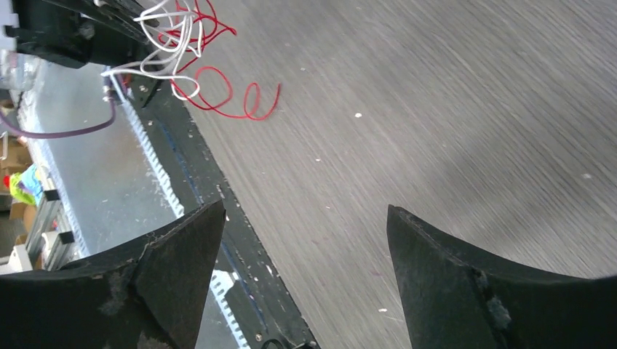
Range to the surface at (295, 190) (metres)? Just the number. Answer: 0.345
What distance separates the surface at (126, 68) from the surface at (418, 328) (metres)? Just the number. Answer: 0.550
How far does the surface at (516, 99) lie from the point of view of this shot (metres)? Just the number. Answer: 0.225
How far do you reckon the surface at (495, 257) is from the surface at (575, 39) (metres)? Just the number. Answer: 0.204
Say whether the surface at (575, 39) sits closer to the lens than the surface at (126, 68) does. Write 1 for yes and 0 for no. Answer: 1
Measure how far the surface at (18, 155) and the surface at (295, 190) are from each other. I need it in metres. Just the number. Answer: 3.397
